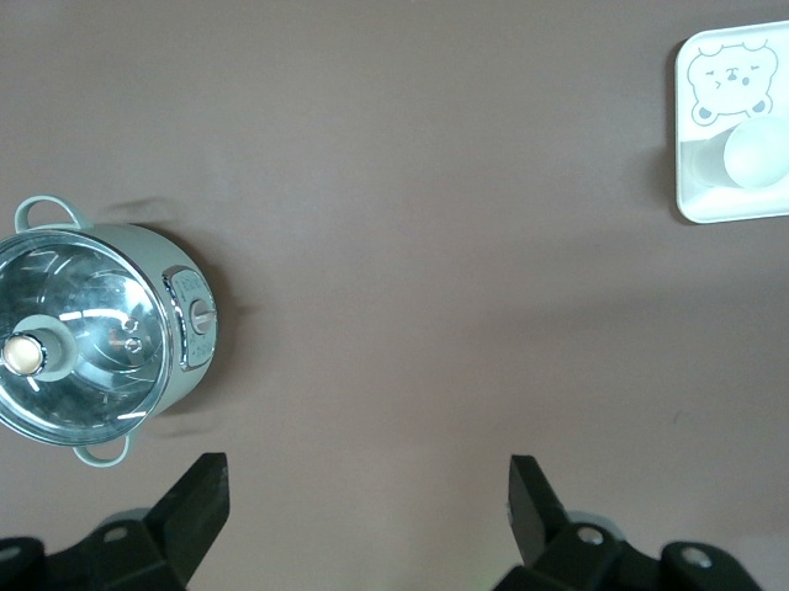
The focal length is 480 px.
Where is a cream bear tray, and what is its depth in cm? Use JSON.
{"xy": [732, 70], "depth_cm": 56.3}
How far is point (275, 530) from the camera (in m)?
0.686
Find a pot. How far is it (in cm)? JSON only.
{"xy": [107, 308], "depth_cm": 57.3}
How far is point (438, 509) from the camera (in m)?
0.670
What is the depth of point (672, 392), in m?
0.629
